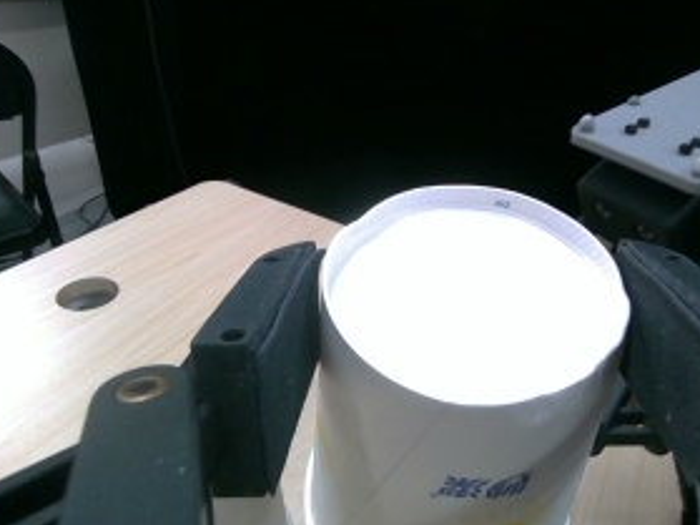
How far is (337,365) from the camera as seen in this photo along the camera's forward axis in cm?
9.1

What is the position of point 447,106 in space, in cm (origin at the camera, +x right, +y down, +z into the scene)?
(19.8, -31.3, 107.4)

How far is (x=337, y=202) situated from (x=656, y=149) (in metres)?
1.165

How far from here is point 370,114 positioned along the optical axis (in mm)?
1178

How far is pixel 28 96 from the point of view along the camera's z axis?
97.7cm

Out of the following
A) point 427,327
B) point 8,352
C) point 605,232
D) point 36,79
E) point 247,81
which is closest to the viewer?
point 427,327

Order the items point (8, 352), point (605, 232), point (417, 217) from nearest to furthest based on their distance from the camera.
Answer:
point (417, 217) → point (605, 232) → point (8, 352)

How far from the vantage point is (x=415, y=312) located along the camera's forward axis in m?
0.090

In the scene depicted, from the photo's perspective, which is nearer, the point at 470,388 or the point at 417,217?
the point at 470,388

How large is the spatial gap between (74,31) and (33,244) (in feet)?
1.860

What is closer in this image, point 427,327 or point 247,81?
point 427,327

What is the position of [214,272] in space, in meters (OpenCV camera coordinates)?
(-0.134, 0.010, 0.567)

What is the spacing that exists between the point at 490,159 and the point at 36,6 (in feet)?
4.253

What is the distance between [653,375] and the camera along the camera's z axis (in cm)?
8.3

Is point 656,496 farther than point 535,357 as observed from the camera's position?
Yes

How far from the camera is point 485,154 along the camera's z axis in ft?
3.518

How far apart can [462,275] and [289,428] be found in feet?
0.126

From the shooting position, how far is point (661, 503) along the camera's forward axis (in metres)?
0.372

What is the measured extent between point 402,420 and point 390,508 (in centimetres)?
2.0

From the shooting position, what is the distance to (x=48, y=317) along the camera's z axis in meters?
0.494

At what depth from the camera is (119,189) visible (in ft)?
5.233

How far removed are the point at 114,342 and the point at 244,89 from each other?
100.2 cm

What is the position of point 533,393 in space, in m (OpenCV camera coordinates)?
(0.027, 0.019, 0.077)
